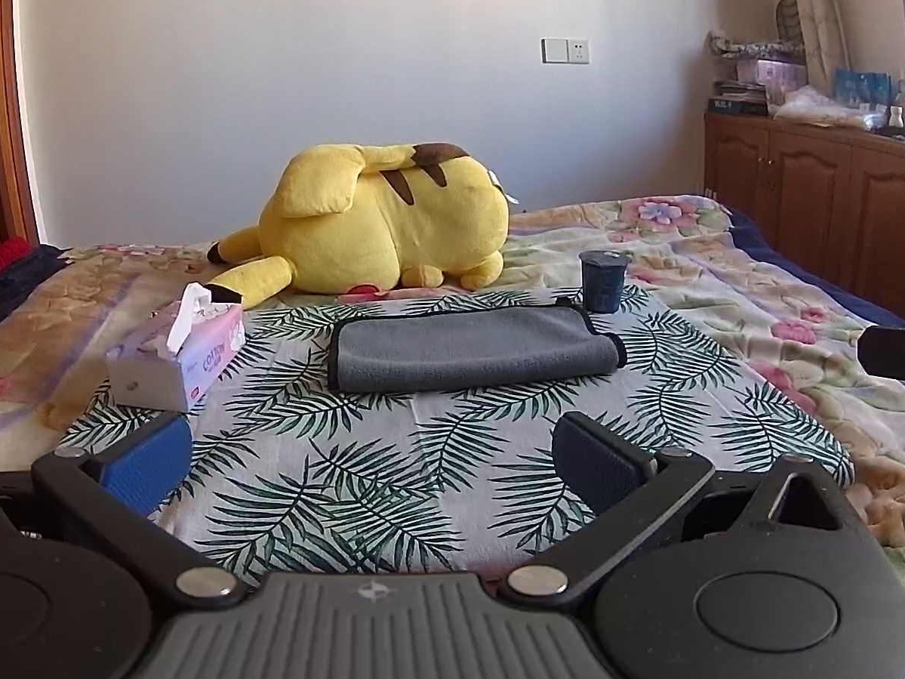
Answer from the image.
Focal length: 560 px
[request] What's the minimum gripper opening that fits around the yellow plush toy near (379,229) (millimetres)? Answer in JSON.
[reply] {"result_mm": 212}
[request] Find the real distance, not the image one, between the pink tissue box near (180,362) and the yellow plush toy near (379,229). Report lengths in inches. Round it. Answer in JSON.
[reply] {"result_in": 16}
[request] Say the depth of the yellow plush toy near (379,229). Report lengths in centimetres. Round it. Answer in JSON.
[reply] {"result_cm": 80}
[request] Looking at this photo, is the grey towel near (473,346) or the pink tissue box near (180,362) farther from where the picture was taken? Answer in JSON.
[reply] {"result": "grey towel"}
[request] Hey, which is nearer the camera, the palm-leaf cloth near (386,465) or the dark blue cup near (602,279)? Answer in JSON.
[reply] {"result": "palm-leaf cloth"}
